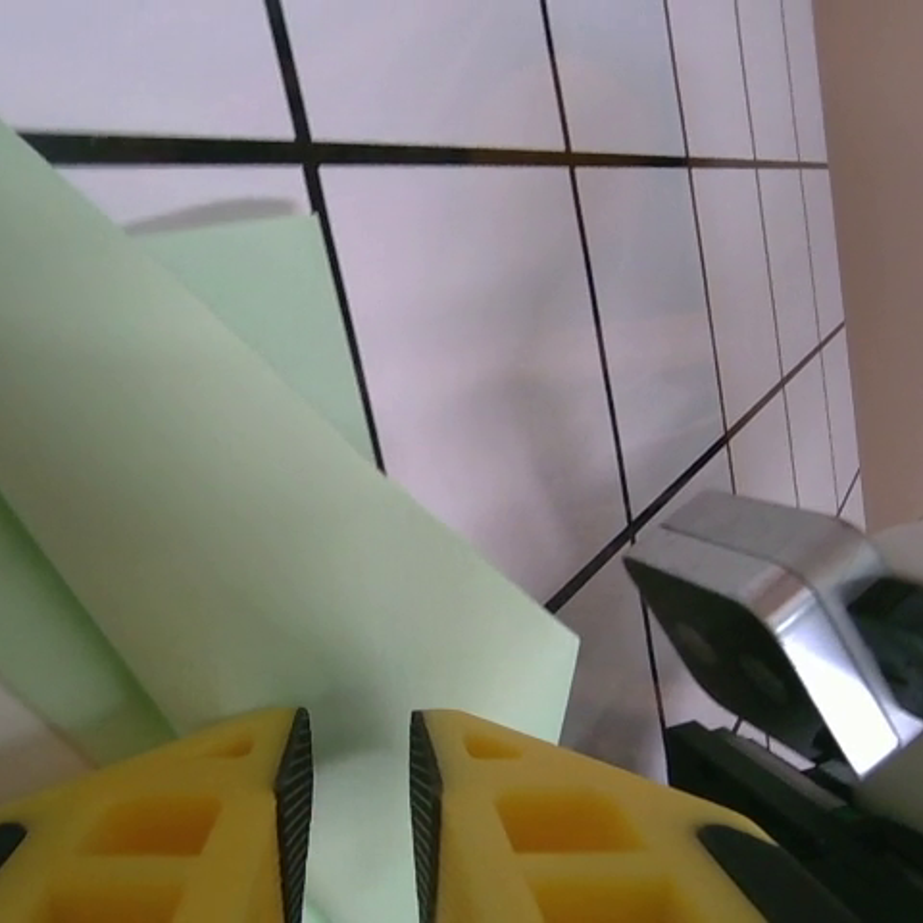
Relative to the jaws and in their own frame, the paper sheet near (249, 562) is 1.3 centimeters to the left, 2.5 centimeters up and 0.3 centimeters forward.
